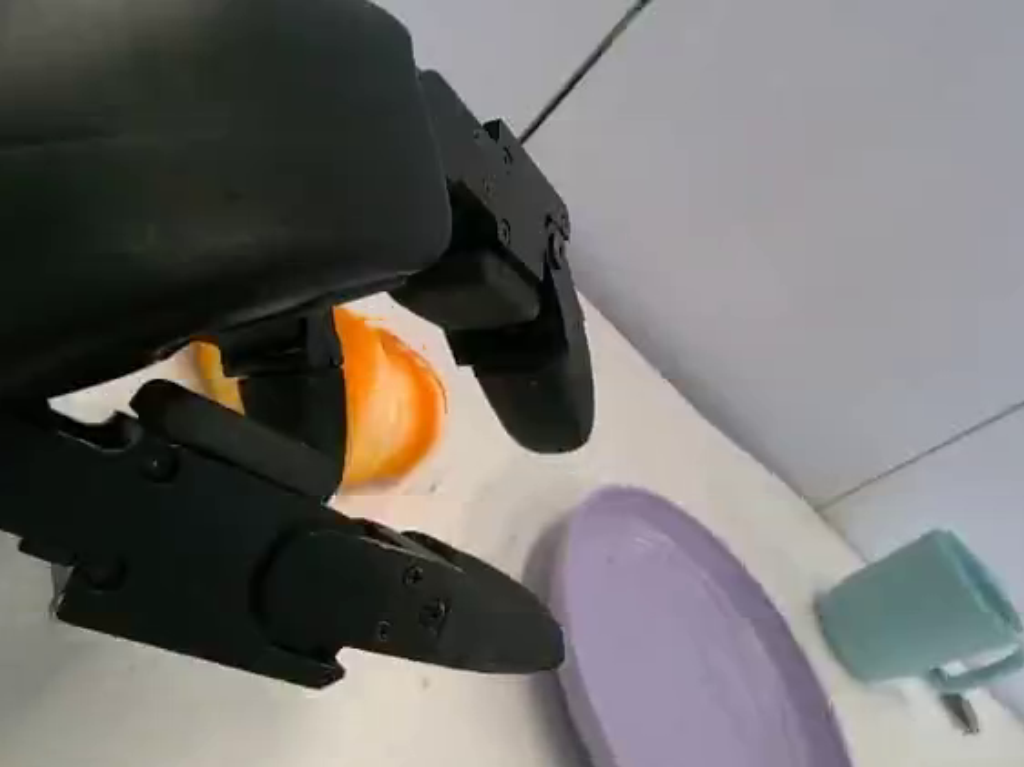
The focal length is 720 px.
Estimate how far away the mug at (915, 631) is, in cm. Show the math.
True span ≈ 10.8 cm
Edges: (848, 668), (999, 587)
Apparent span = sqrt((999 - 848)^2 + (668 - 587)^2) = 171 px
Depth = focal length * true span / apparent span = 720 * 10.8 / 171 = 45.5 cm
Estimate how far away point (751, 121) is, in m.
0.469
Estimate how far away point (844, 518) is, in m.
0.609
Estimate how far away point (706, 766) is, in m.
0.319
